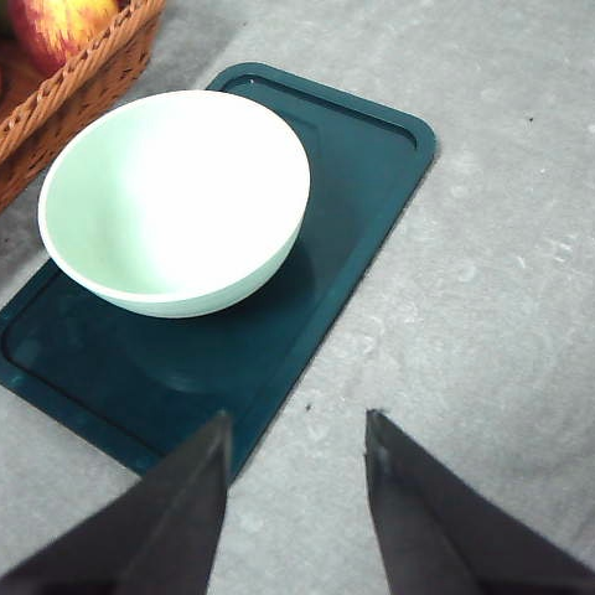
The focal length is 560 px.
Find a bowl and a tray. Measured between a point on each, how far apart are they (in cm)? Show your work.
Bowl: at (174, 203), depth ~ 32.6 cm
Tray: at (132, 381), depth ~ 29.1 cm
Difference across the image ~ 9.9 cm
Depth difference = 32.6 - 29.1 = 3.5 cm
Distance = sqrt(difference across the image**2 + depth difference**2) = sqrt(9.9**2 + 3.5**2) = 10.5 cm
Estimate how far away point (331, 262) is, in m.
0.318
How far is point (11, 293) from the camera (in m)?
0.325
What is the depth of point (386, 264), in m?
0.318
